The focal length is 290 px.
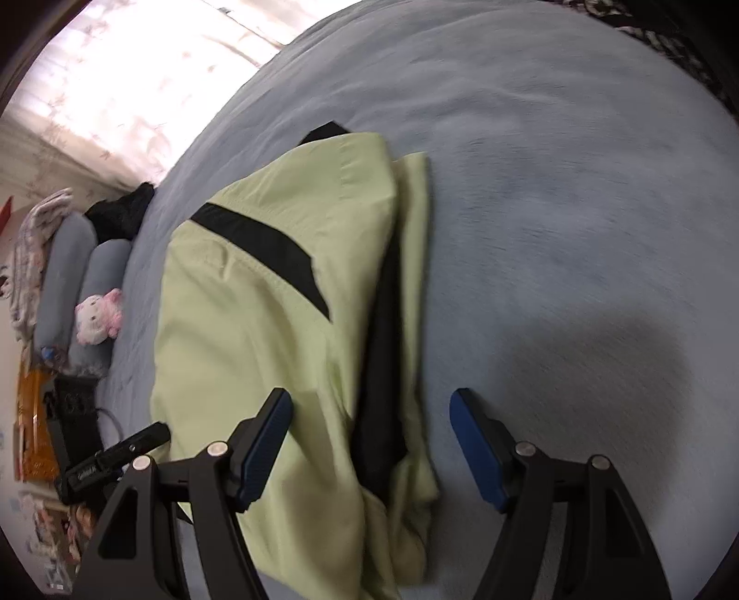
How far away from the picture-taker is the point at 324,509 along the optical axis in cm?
9.4

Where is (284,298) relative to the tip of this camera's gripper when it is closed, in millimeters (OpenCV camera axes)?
(-48, -47, 19)

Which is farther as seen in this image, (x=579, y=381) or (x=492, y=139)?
(x=492, y=139)

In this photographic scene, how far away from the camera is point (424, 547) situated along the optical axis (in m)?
0.088

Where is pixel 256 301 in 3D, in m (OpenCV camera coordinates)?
(-0.065, -0.009, 0.152)

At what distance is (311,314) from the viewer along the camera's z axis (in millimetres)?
137

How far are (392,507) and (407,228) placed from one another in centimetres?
12.7

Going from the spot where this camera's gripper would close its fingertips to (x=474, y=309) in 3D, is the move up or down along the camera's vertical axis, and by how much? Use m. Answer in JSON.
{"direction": "up", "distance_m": 0.040}

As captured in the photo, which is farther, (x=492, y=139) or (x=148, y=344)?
(x=148, y=344)

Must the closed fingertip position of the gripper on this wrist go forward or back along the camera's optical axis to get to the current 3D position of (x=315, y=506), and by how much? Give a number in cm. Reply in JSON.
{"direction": "back", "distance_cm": 3.5}

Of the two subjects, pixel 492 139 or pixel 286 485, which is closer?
pixel 286 485

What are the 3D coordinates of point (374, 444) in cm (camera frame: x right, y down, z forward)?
(0.1, 5.0, 10.4)

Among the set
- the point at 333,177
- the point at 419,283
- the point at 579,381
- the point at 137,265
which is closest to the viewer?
the point at 579,381

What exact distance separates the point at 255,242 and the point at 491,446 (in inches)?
6.93

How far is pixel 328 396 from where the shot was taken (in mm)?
115

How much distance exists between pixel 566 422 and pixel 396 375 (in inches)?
2.80

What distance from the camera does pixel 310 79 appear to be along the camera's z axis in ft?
1.017

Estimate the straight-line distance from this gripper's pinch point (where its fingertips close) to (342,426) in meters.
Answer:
0.026

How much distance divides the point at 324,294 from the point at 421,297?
0.148ft

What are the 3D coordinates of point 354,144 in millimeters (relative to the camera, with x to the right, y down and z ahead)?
(-10, -105, 149)

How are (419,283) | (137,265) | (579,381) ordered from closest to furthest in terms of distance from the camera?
(579,381) → (419,283) → (137,265)

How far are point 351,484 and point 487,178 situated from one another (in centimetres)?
15.4

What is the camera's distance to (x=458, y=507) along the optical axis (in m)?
0.088

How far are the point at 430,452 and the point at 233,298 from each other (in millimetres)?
143

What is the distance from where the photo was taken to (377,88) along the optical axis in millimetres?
208

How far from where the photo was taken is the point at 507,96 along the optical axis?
12.9 centimetres

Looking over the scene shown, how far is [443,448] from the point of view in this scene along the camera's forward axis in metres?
0.099
